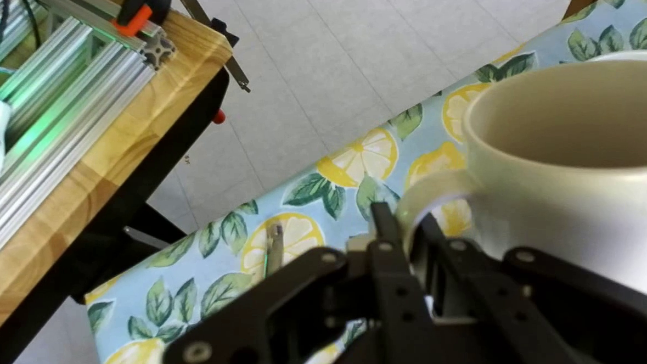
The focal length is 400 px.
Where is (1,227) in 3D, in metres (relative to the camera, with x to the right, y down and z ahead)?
(-0.309, 0.043, 0.389)

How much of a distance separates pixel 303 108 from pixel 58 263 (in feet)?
3.167

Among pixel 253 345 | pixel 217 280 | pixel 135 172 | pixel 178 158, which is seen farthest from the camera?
pixel 178 158

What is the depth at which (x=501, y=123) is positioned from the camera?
0.184m

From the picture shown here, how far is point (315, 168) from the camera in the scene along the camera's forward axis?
14.90 inches

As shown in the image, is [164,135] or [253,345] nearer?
[253,345]

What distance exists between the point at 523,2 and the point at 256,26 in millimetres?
919

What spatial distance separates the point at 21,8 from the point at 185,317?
41.3 cm

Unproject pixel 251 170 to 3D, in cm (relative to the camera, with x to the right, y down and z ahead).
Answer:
(-22.7, -3.7, 127.1)

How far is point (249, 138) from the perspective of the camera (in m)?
1.313

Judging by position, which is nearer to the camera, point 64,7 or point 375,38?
point 64,7

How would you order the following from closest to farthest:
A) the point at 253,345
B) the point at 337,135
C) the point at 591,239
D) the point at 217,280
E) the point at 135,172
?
the point at 253,345 < the point at 591,239 < the point at 217,280 < the point at 135,172 < the point at 337,135

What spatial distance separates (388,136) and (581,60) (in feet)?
0.630

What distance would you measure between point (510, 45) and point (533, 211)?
132.1cm

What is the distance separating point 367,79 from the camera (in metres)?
1.313

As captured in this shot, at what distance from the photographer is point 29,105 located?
41.5 centimetres

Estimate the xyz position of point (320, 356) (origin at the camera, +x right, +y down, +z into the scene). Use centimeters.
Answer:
(-0.1, 5.0, 11.6)

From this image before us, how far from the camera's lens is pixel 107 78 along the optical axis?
410 millimetres

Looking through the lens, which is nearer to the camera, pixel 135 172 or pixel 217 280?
pixel 217 280

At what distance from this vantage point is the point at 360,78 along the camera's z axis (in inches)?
51.96

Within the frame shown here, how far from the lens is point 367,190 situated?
1.188ft

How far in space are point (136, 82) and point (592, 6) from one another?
47.0cm

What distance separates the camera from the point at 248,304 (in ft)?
0.324
